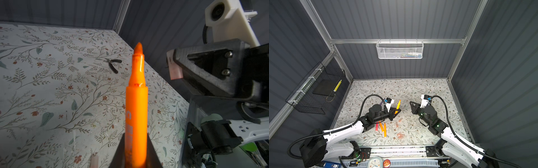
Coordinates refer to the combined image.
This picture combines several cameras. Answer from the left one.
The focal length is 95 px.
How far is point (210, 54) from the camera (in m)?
0.122
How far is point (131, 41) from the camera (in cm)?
73.0
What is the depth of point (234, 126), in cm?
28.6
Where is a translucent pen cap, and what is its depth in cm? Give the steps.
Location: (174, 69)
Opposite edges: (172, 49), (177, 78)
Apparent span = √((177 - 172)² + (78 - 49)²) = 29 px
Physical span ≈ 3.6 cm
Depth = focal length × physical span / apparent span = 95 × 3.6 / 29 = 11.8 cm
